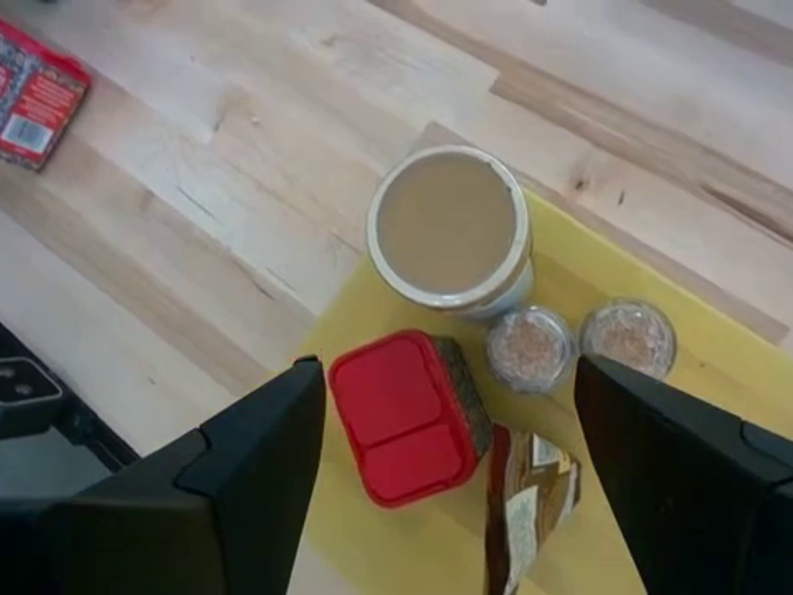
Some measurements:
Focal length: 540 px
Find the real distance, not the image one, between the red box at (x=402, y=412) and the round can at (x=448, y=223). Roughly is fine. About 8 cm apart.
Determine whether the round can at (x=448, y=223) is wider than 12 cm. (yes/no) no
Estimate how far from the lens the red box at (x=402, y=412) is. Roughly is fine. It's roughly 22 cm from the lens.
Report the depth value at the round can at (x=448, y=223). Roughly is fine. It's about 19 cm away.
